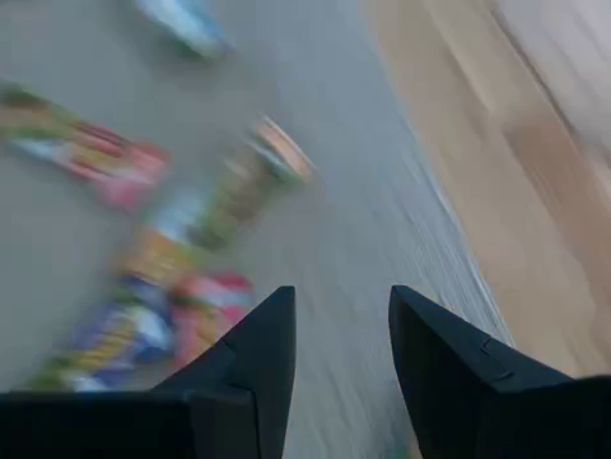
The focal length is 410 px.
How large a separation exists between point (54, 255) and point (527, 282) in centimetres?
25.2

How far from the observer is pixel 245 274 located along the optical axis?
217 mm

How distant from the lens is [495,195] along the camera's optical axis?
0.224 m

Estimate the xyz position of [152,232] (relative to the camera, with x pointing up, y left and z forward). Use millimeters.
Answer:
(-2, 84, 226)

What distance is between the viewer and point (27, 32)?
0.271 metres

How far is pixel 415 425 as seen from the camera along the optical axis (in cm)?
8.6

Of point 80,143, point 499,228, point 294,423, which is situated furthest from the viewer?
point 80,143

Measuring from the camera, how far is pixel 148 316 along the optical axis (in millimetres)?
212

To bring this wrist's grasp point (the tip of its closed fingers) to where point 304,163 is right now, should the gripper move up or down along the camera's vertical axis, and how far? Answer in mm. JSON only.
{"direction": "up", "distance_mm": 56}

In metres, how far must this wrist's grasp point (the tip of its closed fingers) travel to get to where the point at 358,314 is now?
0.104

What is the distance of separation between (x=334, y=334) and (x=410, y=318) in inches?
4.99

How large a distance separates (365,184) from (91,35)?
20.4 cm

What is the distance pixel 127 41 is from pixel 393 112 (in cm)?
17.5

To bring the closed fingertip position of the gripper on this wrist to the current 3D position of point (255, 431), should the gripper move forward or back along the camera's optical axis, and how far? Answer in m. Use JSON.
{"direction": "back", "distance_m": 0.048}

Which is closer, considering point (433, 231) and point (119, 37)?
point (433, 231)

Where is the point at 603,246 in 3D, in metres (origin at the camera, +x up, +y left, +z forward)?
(-0.009, -0.155, 0.213)

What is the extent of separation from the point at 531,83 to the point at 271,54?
0.156m

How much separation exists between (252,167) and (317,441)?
0.145m

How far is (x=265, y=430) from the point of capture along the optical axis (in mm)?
68

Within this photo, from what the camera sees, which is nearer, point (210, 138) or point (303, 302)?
point (303, 302)

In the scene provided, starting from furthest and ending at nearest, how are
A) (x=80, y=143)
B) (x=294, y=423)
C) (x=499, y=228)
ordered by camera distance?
(x=80, y=143), (x=499, y=228), (x=294, y=423)

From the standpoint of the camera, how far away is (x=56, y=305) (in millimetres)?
217

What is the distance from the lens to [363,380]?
200mm

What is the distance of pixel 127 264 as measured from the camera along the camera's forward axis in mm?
218

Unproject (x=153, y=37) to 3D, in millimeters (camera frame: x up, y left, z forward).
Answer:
(123, 97, 264)

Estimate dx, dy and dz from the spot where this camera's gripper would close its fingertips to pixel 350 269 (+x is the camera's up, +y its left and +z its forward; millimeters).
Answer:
(-2, -13, 107)

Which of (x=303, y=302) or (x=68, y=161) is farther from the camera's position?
(x=68, y=161)
